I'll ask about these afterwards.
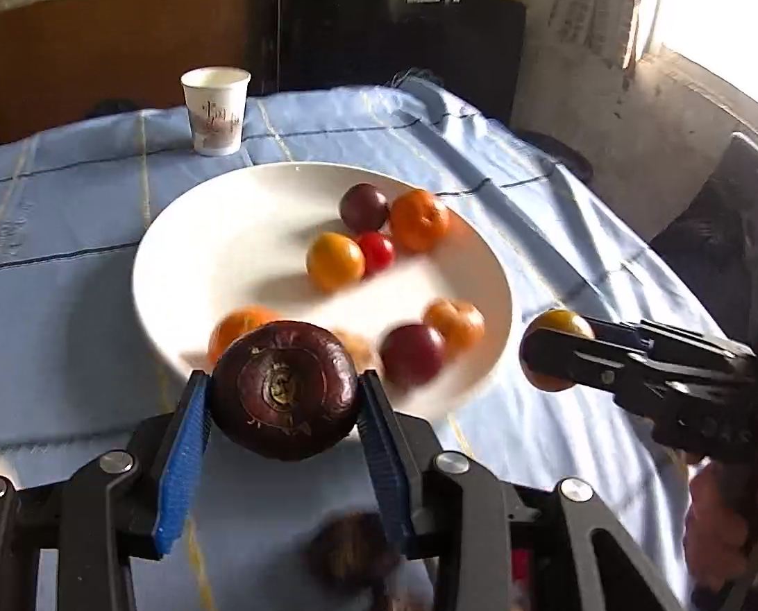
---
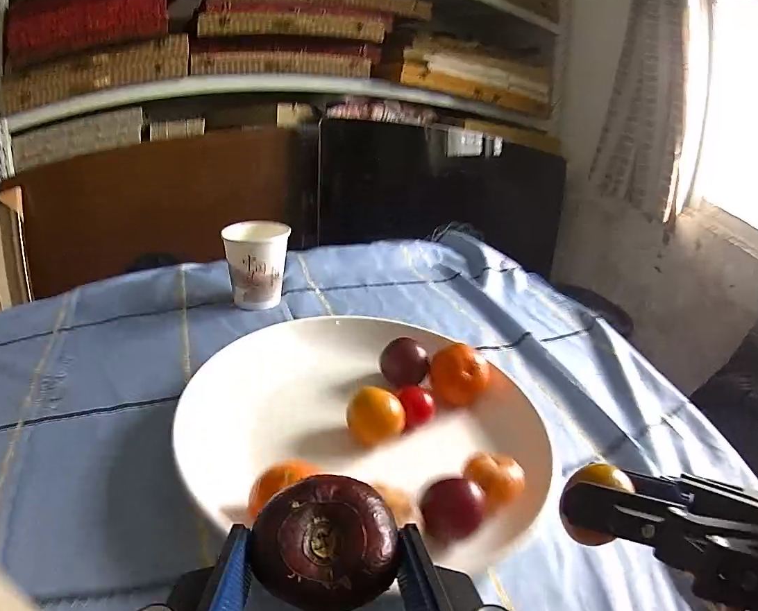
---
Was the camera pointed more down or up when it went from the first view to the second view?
up

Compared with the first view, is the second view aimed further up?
yes

